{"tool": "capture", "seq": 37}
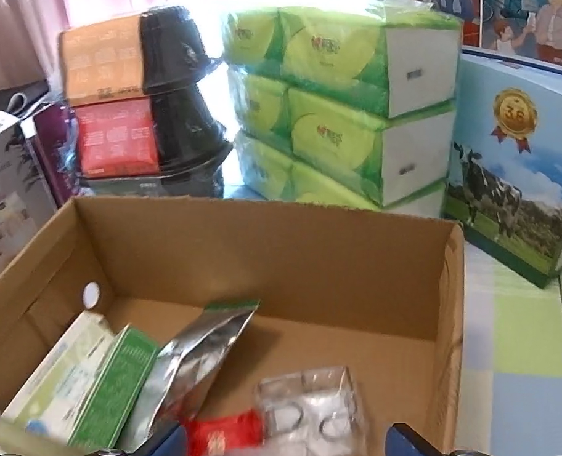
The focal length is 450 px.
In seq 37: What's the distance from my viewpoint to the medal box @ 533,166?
Roughly 0.370 m.
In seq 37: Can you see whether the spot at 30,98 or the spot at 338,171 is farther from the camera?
The spot at 30,98.
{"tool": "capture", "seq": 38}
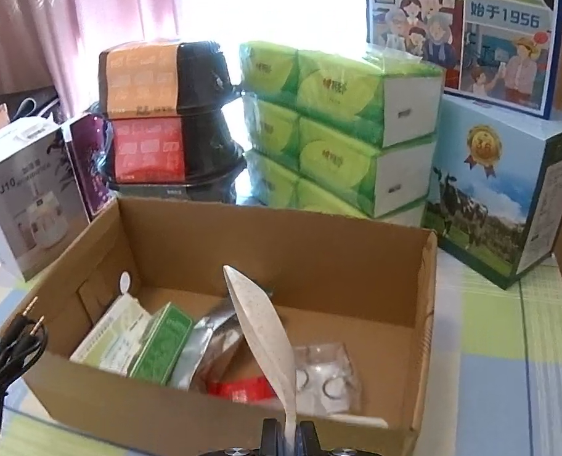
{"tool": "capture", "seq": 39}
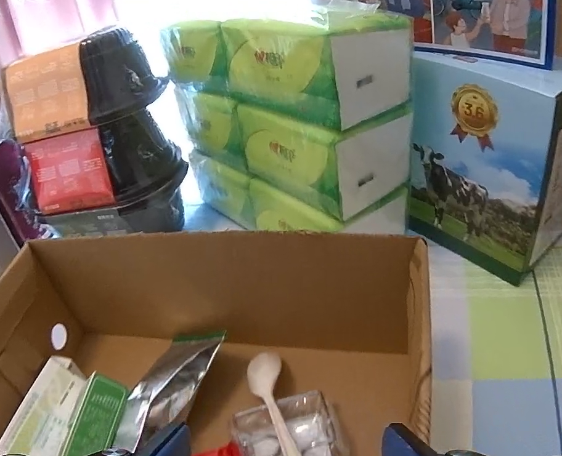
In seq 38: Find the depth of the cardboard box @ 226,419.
Roughly 0.277 m.
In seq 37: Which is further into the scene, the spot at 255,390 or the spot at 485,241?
The spot at 485,241.
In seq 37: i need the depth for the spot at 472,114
Roughly 0.406 m.
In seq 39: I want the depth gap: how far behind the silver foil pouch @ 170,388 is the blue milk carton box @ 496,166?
Roughly 0.055 m.
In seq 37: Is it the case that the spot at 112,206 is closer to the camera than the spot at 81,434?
No.
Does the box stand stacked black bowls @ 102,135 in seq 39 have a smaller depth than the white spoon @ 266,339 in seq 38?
No.
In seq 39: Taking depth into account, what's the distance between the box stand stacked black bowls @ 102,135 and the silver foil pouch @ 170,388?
Roughly 0.271 m.
